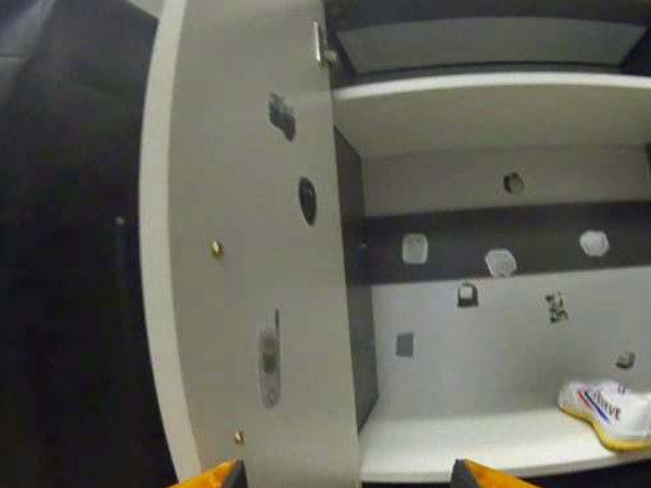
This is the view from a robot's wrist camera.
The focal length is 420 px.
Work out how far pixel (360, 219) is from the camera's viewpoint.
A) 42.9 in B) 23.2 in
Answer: B
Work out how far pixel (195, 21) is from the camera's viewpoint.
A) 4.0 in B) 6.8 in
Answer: B
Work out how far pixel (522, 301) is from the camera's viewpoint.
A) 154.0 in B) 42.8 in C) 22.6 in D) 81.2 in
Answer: C
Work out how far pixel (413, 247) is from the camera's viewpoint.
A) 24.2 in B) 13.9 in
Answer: A
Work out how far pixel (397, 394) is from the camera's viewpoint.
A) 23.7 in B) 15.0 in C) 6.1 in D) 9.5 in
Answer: A
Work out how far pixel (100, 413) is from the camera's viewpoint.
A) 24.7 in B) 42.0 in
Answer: A
